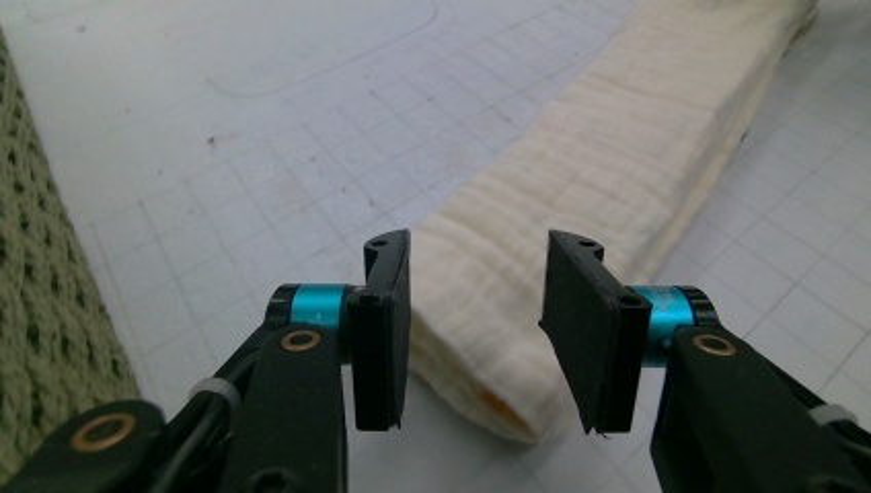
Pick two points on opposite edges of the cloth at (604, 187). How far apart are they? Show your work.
Real size ~ 7.0 cm
Edges: (523, 136), (679, 234)
Size in the image = sqrt((679 - 523)**2 + (234 - 136)**2) = 184 px
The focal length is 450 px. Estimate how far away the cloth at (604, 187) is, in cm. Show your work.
Distance = focal length * real size / size in the image = 450 * 7.0 / 184 = 17.1 cm
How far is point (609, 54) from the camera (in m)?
0.212
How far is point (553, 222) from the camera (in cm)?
14.6
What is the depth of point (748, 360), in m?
0.064
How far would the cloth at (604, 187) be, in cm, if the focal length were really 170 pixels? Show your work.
Distance = focal length * real size / size in the image = 170 * 7.0 / 184 = 6.5 cm
